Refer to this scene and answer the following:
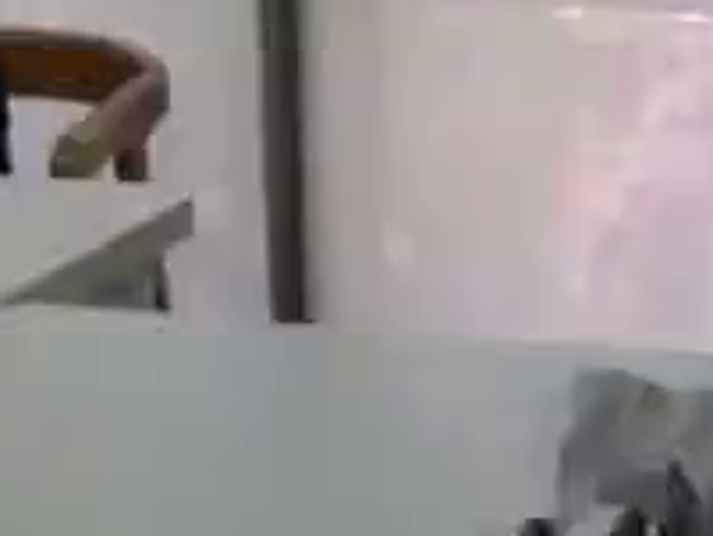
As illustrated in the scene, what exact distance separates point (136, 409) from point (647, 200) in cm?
129.5

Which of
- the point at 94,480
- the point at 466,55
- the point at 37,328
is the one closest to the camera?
the point at 94,480

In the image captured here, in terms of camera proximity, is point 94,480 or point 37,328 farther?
point 37,328

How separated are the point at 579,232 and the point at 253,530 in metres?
1.38

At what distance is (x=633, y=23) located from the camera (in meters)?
1.58

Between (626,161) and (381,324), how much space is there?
462 millimetres

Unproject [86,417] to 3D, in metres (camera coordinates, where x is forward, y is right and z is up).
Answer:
(0.449, -0.089, -0.051)

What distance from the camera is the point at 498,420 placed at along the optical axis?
0.42 m

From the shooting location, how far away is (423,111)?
68.06 inches

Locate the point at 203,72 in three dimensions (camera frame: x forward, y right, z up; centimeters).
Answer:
(184.1, -21.3, 29.1)

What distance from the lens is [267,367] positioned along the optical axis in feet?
1.57

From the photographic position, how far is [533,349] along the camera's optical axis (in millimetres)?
478

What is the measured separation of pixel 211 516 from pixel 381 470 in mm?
54

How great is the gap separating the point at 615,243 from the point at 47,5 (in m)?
0.92

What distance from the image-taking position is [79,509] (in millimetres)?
385

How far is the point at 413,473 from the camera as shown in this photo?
389mm

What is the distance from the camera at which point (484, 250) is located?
1753mm

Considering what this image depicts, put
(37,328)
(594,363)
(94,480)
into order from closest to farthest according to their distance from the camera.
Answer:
1. (94,480)
2. (594,363)
3. (37,328)

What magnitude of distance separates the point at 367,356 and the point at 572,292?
4.182ft

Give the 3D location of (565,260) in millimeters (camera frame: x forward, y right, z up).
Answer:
(1711, 307, 10)

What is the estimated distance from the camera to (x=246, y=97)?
1.83m
